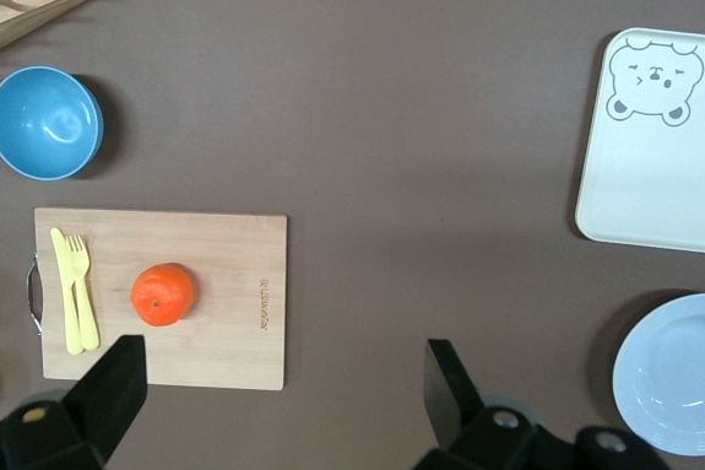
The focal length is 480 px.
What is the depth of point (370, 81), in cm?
59.6
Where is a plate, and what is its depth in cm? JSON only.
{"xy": [660, 363], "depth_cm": 61.9}
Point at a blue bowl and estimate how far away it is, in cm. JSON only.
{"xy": [44, 113], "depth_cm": 59.4}
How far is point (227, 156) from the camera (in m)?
0.613
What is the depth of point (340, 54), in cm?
59.3
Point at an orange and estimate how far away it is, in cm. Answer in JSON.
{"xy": [163, 291], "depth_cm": 56.8}
